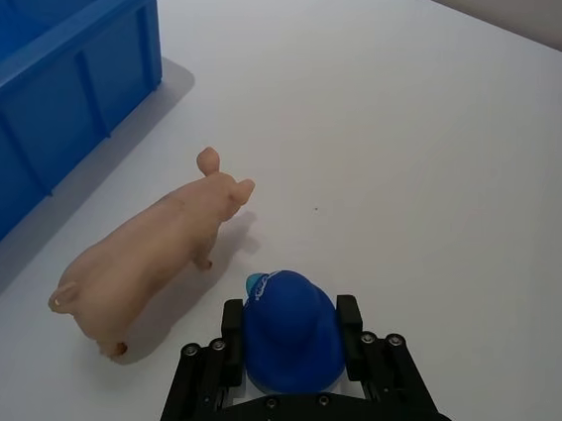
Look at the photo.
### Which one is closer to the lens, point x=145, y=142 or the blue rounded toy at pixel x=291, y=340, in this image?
The blue rounded toy at pixel x=291, y=340 is nearer.

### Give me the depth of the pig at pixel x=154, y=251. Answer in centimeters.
Estimated at 14.3 centimeters.

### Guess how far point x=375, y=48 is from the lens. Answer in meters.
Looks like 0.323 meters.

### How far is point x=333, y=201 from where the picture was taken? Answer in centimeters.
Point x=333, y=201 sits about 23.0 centimeters away.

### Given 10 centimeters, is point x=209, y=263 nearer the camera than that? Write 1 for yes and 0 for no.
0

